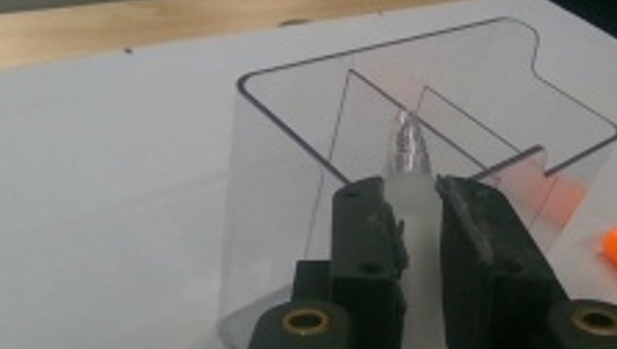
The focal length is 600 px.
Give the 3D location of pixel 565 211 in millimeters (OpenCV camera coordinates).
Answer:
(95, 14, 216)

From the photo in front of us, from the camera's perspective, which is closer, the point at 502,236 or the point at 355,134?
the point at 502,236

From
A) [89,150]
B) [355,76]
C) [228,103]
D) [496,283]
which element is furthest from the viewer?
[228,103]

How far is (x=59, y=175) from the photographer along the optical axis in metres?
0.27

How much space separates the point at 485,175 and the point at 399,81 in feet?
0.23

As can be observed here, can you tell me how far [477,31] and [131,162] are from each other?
165 millimetres

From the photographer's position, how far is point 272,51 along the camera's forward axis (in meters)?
0.40

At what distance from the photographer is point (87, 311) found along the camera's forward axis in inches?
8.55

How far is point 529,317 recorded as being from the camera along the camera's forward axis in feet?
0.24

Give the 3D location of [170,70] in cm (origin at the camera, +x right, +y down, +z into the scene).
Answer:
(-7.9, -5.9, 35.7)

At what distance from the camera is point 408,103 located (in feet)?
0.70

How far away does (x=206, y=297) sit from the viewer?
0.757 feet

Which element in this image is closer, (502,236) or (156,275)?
(502,236)

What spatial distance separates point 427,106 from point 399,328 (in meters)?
0.15

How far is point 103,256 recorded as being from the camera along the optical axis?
23.9cm

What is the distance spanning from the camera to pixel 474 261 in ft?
0.26
